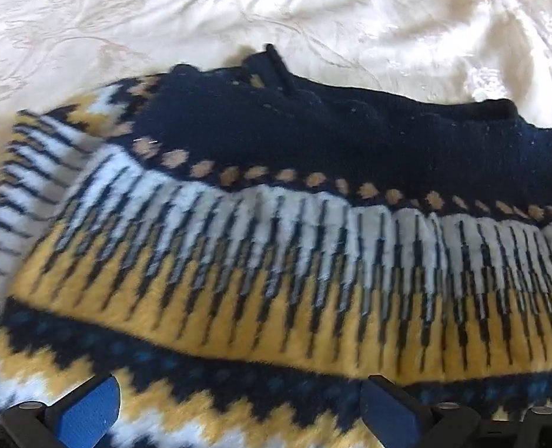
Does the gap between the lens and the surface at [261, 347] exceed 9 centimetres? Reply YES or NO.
YES
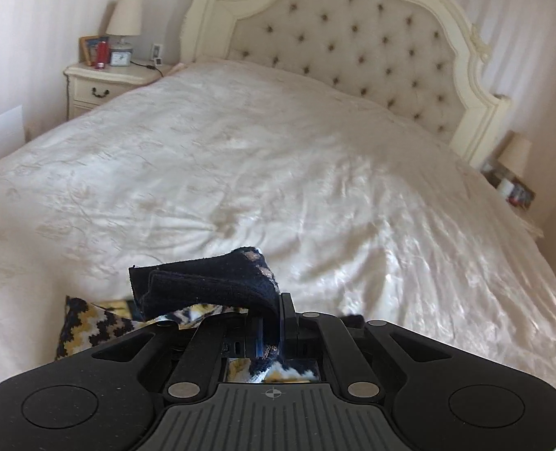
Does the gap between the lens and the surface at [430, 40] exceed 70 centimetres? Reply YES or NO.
YES
